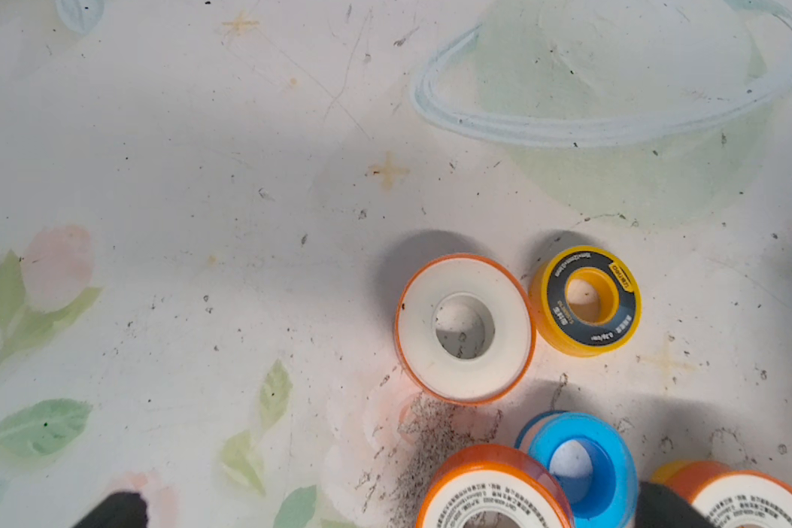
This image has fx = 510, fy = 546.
(1) gripper needs to line up with the white-faced orange spool seen at (751, 504). which way should it move sideways, left or right?
a: right
b: left
Solution: a
(2) On the image's horizontal axis, does the white-faced orange spool seen at (751, 504) fall left or right of the blue spool seen at (605, 498)?
a: right
b: left
Solution: a
